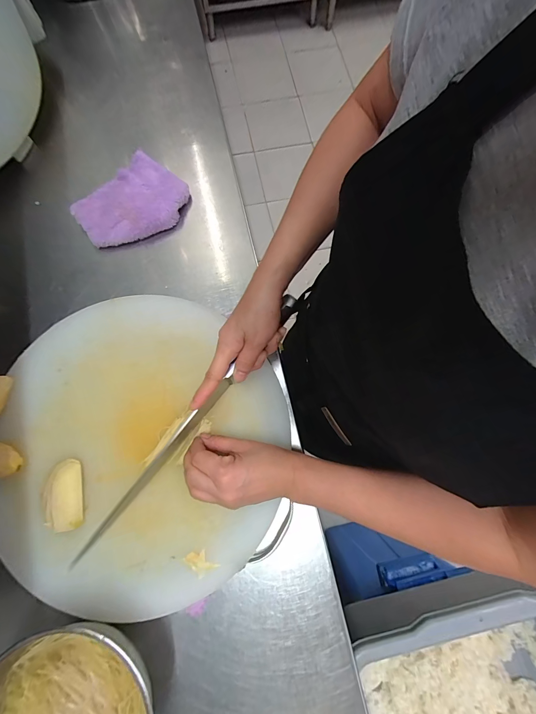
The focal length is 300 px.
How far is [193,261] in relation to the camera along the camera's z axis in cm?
43.2

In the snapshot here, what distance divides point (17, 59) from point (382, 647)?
0.949 metres

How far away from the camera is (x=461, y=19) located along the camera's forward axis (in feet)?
0.490

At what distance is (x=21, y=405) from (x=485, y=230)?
481 mm

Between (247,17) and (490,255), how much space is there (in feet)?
6.921

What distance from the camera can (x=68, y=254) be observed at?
0.438 m

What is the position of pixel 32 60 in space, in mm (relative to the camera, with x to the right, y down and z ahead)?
(-345, -434, 440)

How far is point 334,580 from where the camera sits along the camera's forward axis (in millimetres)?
350

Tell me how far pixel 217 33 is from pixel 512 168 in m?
2.098

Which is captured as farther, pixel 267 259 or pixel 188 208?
pixel 188 208

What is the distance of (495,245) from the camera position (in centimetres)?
14.5

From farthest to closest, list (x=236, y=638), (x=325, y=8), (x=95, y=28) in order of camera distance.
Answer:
1. (x=325, y=8)
2. (x=95, y=28)
3. (x=236, y=638)

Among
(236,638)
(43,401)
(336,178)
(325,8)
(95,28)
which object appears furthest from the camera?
(325,8)

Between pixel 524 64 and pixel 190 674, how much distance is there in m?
0.562

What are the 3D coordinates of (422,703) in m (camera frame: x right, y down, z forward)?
(0.257, 0.578, 0.501)

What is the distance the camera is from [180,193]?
1.428 feet

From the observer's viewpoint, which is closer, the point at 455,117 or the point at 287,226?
the point at 455,117

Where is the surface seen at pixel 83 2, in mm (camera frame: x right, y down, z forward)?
(-317, -612, 518)

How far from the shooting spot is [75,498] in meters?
0.338

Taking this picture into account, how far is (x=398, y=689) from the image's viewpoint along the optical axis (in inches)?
20.30

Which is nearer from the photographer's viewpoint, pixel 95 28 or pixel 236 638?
pixel 236 638

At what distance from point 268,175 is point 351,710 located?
170.0 cm

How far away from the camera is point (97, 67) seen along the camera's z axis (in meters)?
0.522
